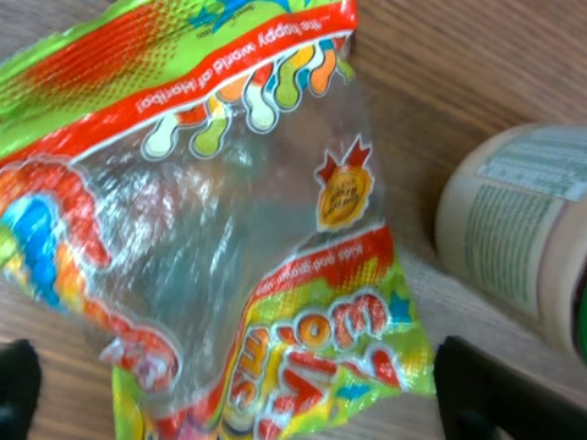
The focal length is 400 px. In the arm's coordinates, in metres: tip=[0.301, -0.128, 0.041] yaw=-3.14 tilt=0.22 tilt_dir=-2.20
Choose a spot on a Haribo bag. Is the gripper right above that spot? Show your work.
Haribo bag: pixel (144, 166)
Spot straight below the gripper: (227, 318)
Error right in the picture ≈ -0.021 m
Error up in the picture ≈ 0.044 m
Picture right, in the arm's axes = (cos(yaw), sin(yaw)) = (cos(-3.14), sin(-3.14)) = (-1.000, -0.002)
Picture up, in the arm's axes = (-sin(yaw), cos(yaw)) = (0.002, -1.000)
Move = error right · picture right + error up · picture up = -0.021 · (-1.000, -0.002) + 0.044 · (0.002, -1.000) = (0.021, -0.044) m
Goal = tip + move = (0.301, -0.128) + (0.021, -0.044) = (0.322, -0.172) m
Distance to move = √(0.021² + (-0.044)²) = 0.049 m
Lined up (within 0.02 m)? 0.049 ≥ 0.02, so no
